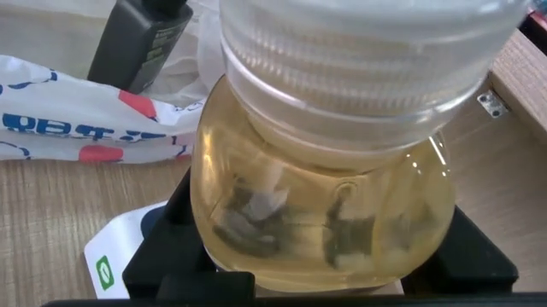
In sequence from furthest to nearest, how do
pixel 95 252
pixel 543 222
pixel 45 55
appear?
pixel 543 222, pixel 45 55, pixel 95 252

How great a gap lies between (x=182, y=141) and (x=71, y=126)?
0.067m

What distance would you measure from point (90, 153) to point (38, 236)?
0.056m

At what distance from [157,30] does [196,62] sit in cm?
12.4

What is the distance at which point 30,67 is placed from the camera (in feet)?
0.440

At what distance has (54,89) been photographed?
141 millimetres

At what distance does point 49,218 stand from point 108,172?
4.9cm

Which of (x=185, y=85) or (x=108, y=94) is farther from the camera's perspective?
(x=185, y=85)

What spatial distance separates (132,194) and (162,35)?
0.404 ft

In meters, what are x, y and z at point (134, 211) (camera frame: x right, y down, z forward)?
(-0.075, 0.033, 0.153)

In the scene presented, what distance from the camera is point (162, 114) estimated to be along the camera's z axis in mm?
174

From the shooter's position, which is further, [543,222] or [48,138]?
[543,222]

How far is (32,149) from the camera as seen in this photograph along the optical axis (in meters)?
0.163

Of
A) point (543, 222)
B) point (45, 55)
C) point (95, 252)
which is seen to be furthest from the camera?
point (543, 222)

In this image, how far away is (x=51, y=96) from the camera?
0.468 feet

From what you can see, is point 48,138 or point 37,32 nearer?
point 48,138

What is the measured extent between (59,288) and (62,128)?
3.54 inches

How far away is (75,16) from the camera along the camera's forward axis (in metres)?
0.254

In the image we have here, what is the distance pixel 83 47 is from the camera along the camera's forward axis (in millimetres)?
264

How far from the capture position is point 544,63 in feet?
0.735

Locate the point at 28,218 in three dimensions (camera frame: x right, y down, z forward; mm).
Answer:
(-143, 39, 164)

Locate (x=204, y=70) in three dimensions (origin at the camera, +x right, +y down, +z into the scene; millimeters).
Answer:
(-79, -97, 329)

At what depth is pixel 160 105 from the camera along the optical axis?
0.176 meters
